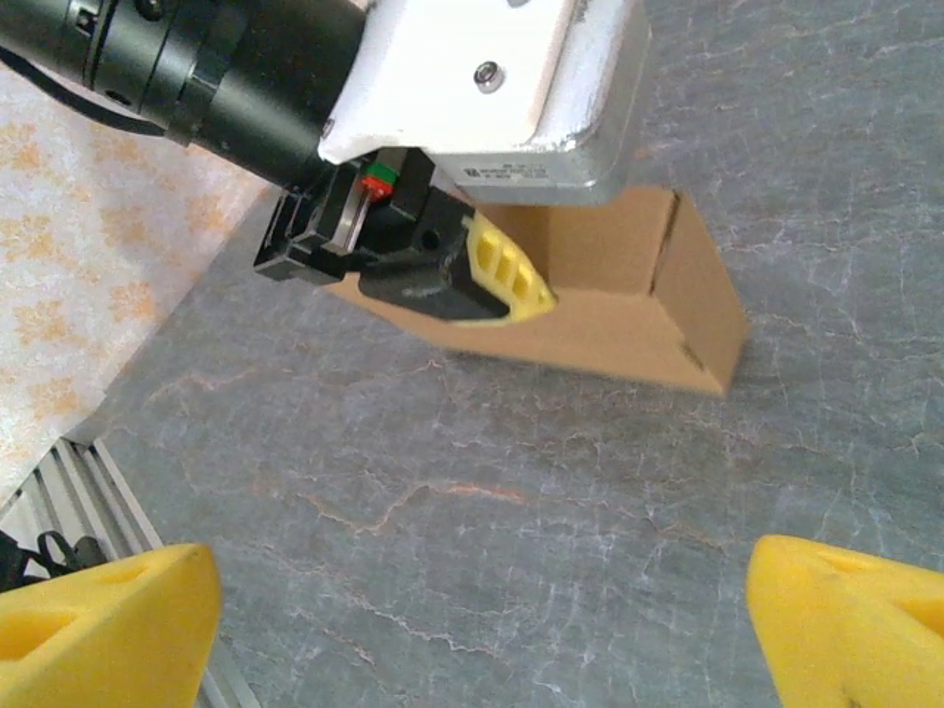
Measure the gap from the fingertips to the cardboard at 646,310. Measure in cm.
14

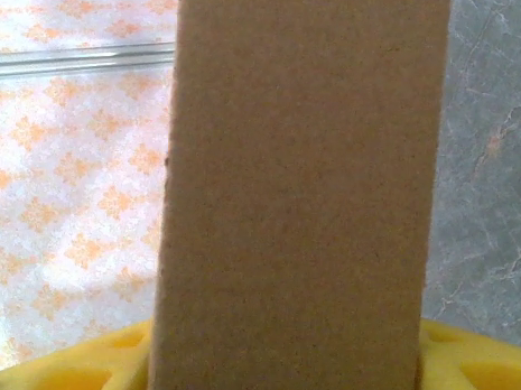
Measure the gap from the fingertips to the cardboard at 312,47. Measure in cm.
6

